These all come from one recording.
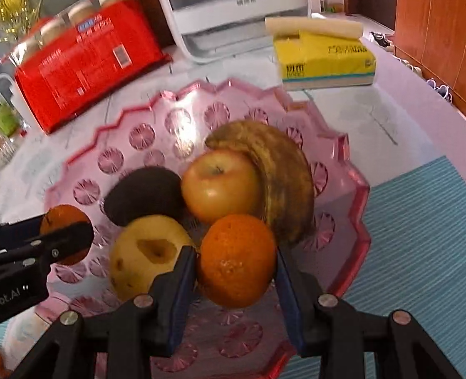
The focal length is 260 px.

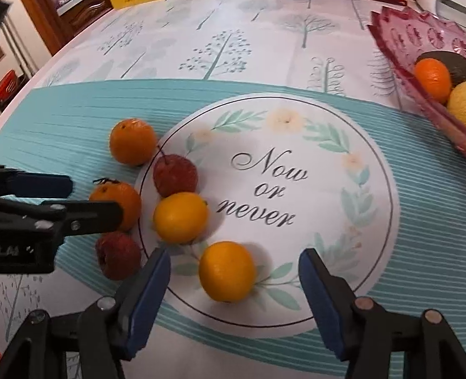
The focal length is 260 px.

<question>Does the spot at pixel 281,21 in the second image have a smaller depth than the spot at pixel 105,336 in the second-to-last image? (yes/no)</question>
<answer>No</answer>
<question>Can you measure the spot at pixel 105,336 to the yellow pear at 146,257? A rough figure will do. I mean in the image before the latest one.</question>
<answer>4 inches</answer>
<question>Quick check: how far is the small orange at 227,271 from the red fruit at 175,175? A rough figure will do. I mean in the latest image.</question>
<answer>3 inches</answer>
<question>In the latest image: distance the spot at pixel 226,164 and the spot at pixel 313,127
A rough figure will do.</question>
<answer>3 inches</answer>
